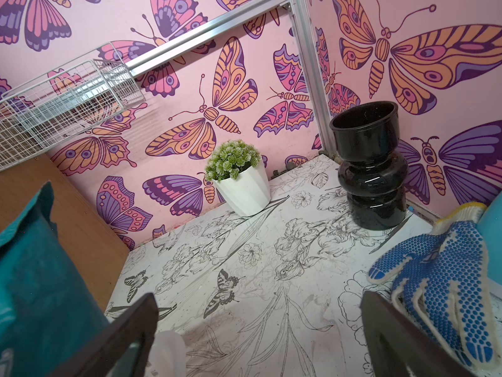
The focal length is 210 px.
**Question:** How far apart sideways are the gripper tips and the blue-dotted glove, and in what direction? (in mm)
**Answer:** 200 millimetres right.

**Question:** Right or left: which way to slide the gripper toward the black pot seen at 373,170?
**Answer:** Right.

**Question:** How far in front of the tool tip does the blue-dotted glove sit along the gripper's axis, ignoring sideways offset? (in mm)
**Answer:** 116 millimetres.

